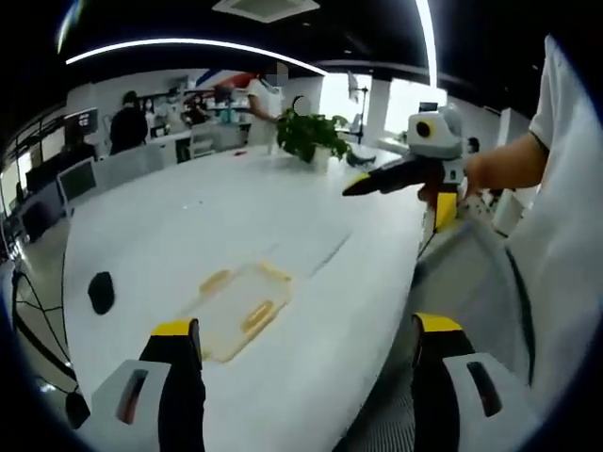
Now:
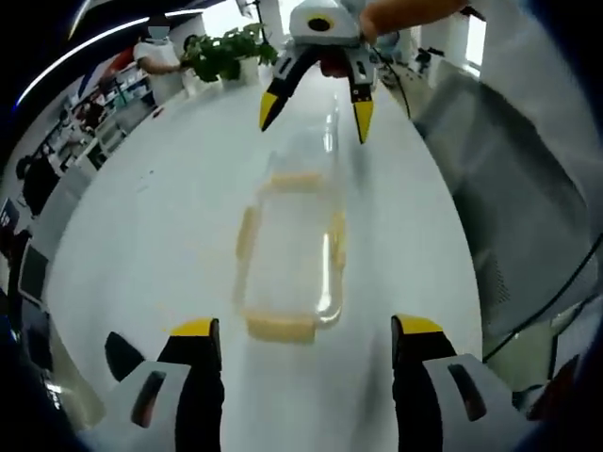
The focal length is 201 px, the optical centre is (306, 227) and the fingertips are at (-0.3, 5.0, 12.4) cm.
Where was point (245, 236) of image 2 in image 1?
[213, 283]
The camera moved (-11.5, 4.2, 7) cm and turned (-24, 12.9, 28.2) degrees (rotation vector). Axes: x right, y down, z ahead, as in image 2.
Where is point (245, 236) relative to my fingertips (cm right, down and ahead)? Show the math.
In image 1: (213, 283)
Lens distortion: too large to triangulate
Depth by eye ≈ 23.4 cm
Right of the camera ≈ -7.4 cm
Down from the camera ≈ 1.2 cm
From the fingertips = (right, down, depth) - fingertips = (-7.4, 1.2, 23.4) - (-0.3, 5.0, 12.4) = (-7.1, -3.8, 11.0) cm
Between the fingers? no
